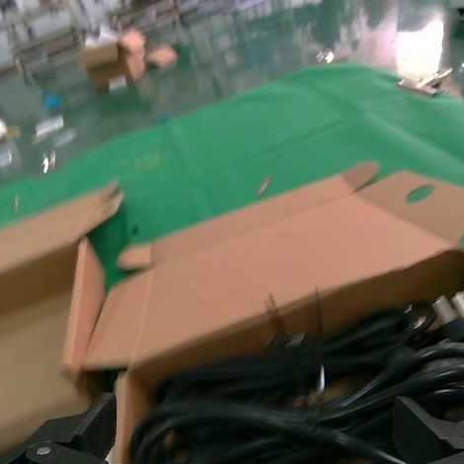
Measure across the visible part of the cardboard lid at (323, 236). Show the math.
True size ≈ 32.1 cm
Edge pixels: (99, 319), (459, 187)
Size in pixels = √((459 − 99)² + (319 − 187)²) = 383 px
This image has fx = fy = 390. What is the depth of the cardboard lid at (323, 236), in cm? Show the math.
Distance from the camera = focal length × true size ÷ size in pixels = 390 × 32.1 ÷ 383 = 32.7 cm
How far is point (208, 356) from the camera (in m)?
0.26
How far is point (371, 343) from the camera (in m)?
0.24
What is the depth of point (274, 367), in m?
0.25
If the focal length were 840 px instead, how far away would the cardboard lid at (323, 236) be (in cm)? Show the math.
Distance from the camera = focal length × true size ÷ size in pixels = 840 × 32.1 ÷ 383 = 70.4 cm
